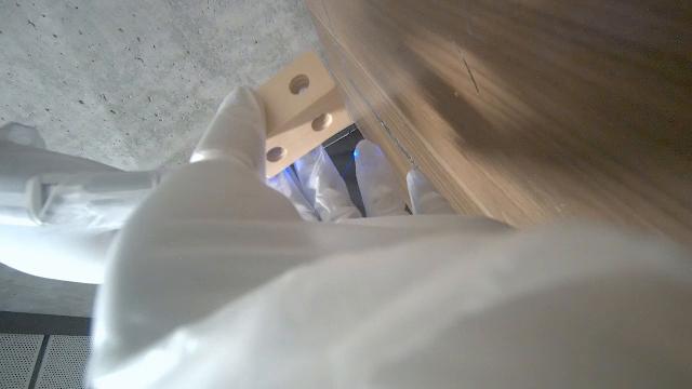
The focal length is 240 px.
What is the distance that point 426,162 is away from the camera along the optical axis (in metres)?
0.308

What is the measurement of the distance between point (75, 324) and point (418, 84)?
1613 millimetres

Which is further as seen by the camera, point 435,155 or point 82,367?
point 82,367

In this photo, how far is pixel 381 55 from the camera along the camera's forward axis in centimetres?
27.9

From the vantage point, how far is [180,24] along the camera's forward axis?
54.4 centimetres

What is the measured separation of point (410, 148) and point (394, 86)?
3.37 inches

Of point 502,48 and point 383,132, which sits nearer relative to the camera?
point 502,48

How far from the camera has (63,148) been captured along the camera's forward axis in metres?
0.616

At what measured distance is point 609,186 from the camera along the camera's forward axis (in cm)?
10.0

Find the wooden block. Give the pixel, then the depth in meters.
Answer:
(297, 108), 0.125 meters

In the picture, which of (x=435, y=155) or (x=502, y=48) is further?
(x=435, y=155)

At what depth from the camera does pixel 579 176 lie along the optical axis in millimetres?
112

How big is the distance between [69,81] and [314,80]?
2.420 feet

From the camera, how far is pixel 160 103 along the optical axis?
0.632m

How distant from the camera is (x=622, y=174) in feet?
0.306

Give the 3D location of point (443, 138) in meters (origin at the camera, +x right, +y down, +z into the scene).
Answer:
(0.098, -0.054, 0.229)

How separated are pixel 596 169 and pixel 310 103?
0.130 m

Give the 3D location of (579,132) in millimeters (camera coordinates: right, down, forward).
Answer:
(100, -27, 101)
